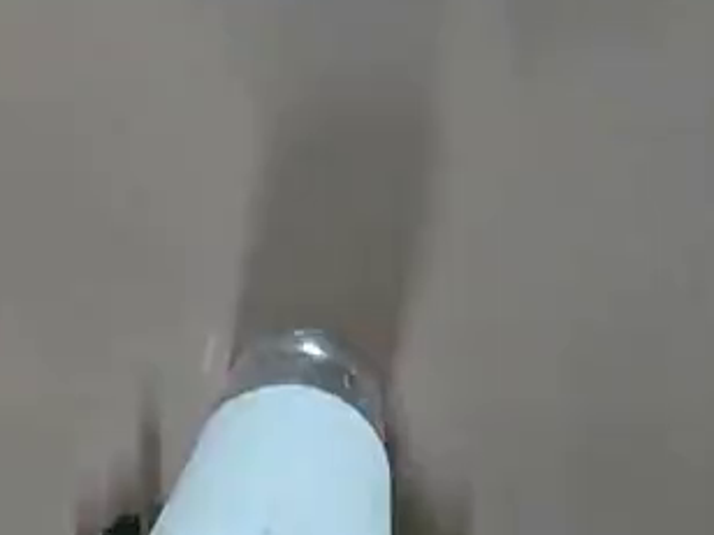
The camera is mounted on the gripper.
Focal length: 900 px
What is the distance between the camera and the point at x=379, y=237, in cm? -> 32.6
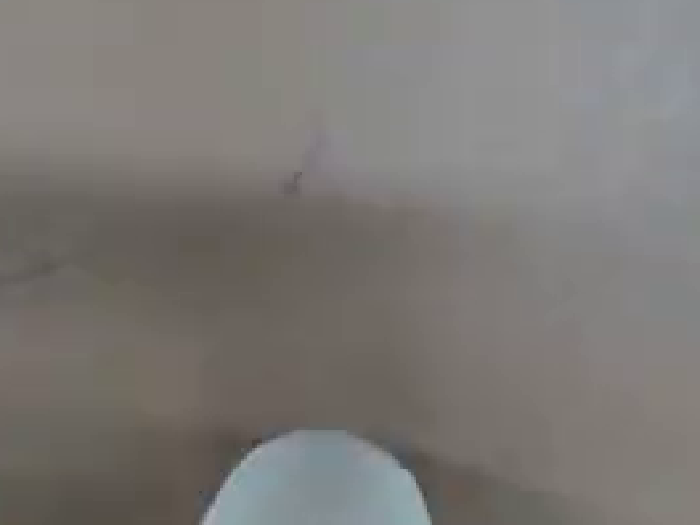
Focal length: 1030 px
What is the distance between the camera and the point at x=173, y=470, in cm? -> 28.0
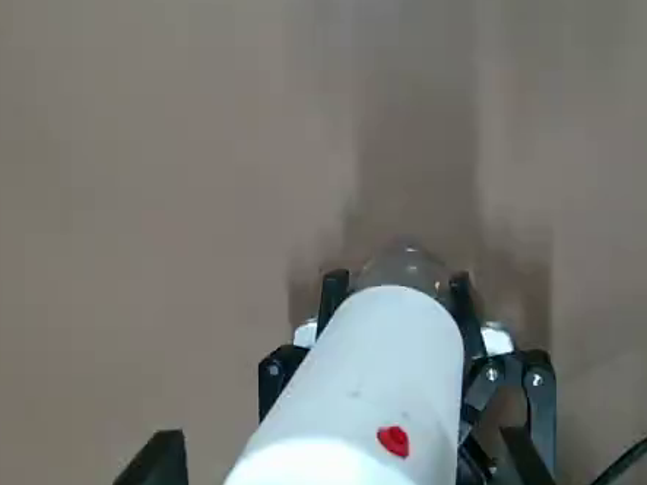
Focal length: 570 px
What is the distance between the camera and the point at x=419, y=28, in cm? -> 27.3
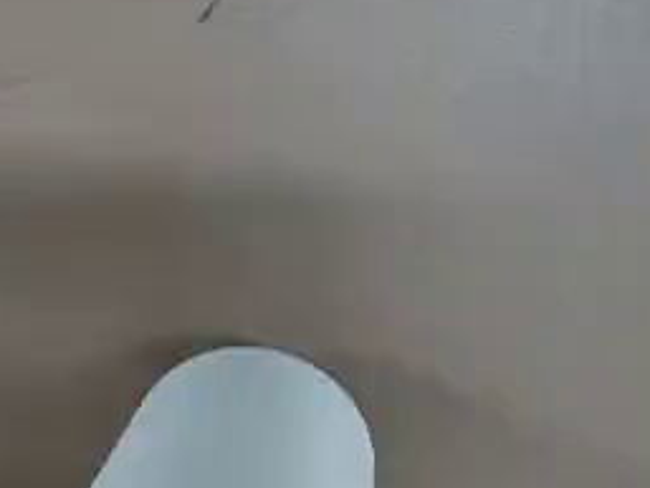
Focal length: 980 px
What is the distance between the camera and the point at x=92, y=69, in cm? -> 24.5
